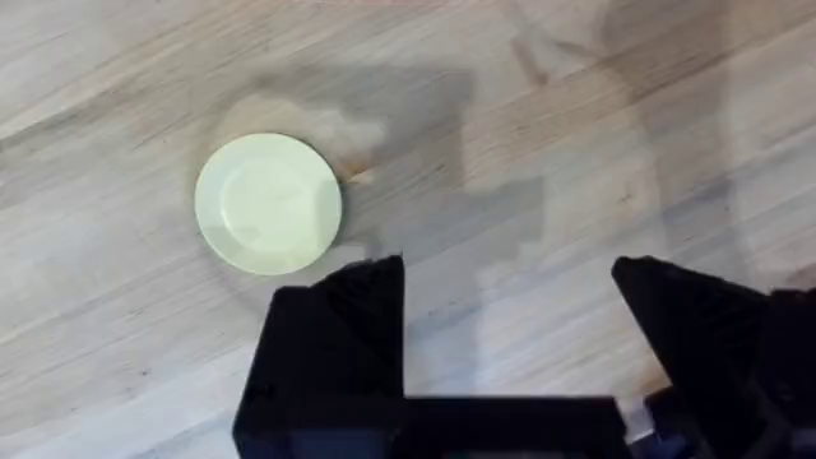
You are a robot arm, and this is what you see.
Give the depth of the pale yellow plate at 268,189 relative to the camera. about 37 cm
Is the pale yellow plate at 268,189's width under 9 cm? Return a boolean. false
